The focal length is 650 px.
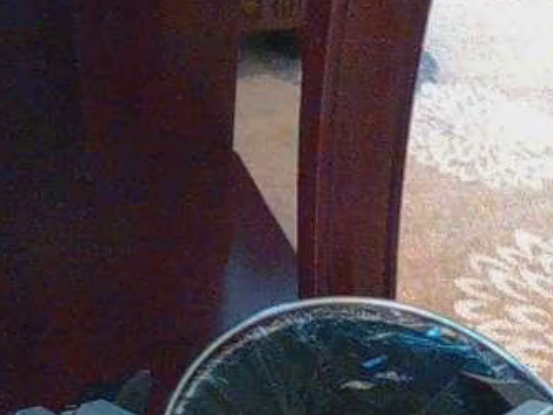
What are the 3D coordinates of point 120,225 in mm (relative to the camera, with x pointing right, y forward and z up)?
(-174, 719, -21)

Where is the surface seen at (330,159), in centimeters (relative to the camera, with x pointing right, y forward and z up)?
(3.4, 41.9, 3.0)

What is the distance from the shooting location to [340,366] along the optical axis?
0.416 meters

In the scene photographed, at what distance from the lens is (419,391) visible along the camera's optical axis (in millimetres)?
413

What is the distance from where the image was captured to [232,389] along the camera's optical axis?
373mm

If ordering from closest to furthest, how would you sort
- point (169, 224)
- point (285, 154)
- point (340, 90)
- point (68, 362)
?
point (340, 90) → point (68, 362) → point (169, 224) → point (285, 154)

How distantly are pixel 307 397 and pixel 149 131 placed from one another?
44.1 centimetres

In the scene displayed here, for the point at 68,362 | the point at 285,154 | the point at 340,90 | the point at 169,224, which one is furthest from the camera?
the point at 285,154

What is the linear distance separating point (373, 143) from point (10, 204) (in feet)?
1.540

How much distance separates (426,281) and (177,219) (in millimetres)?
314

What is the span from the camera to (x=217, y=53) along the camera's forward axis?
75.1 centimetres

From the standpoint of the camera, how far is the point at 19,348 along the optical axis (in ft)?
1.892

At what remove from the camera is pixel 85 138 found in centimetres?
74.7

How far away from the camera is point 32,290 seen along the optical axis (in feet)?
2.073

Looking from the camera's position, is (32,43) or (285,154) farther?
(285,154)

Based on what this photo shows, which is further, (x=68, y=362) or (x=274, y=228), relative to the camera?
(x=274, y=228)

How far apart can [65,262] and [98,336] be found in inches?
4.31

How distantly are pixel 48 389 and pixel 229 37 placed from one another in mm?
428

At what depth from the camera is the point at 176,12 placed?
709 mm

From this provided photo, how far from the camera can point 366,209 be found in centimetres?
44.7

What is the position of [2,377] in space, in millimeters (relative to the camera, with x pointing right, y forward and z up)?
(-237, 551, -148)

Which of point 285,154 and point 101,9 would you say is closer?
point 101,9

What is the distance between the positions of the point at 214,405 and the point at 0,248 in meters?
0.405
